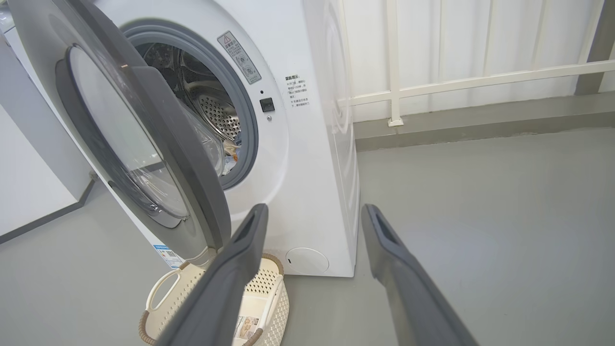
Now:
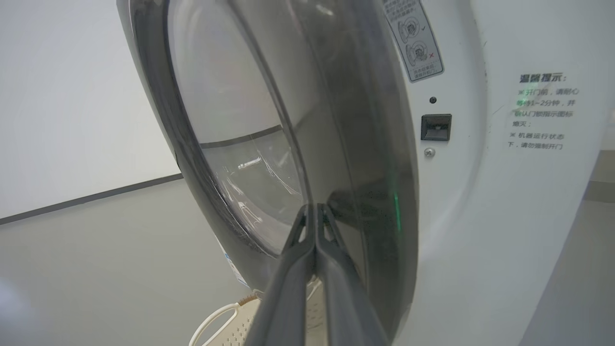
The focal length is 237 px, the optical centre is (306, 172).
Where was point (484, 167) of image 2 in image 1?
[288, 118]
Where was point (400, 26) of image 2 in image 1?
[237, 58]
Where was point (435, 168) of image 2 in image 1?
[273, 125]
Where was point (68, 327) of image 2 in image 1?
out of view
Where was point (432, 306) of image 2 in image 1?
[297, 204]
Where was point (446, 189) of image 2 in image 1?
[281, 134]
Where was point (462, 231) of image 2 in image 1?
[292, 152]
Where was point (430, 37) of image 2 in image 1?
[251, 63]
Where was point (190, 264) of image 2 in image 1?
[118, 279]
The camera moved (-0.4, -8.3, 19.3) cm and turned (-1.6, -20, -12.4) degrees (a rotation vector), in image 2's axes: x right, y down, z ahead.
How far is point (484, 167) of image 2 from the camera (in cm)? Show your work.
Match in image 1: (288, 118)
Lens distortion: small
Without the rotation = (288, 118) rotated by (1.6, 20, 12.4) degrees = (386, 115)
Shift in x = 386 - 484 = -98 px
Pixels from centre = 386 - 306 = 80 px
Depth = (focal length * move right - pixels from centre * move ahead) / shift = (237 * (-0.4) - 80 * 19.3) / (-98) = (-94.8 - 1544) / (-98) = -1638.8 / (-98) = 16.7 cm
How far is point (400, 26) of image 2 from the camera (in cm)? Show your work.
Match in image 1: (237, 58)
Lens distortion: small
Without the rotation = (237, 58) rotated by (1.6, 20, 12.4) degrees = (347, 49)
Shift in x = 347 - 400 = -53 px
Pixels from centre = 347 - 306 = 41 px
Depth = (focal length * move right - pixels from centre * move ahead) / shift = (237 * (-0.4) - 41 * 19.3) / (-53) = (-94.8 - 791.3) / (-53) = -886.1 / (-53) = 16.7 cm
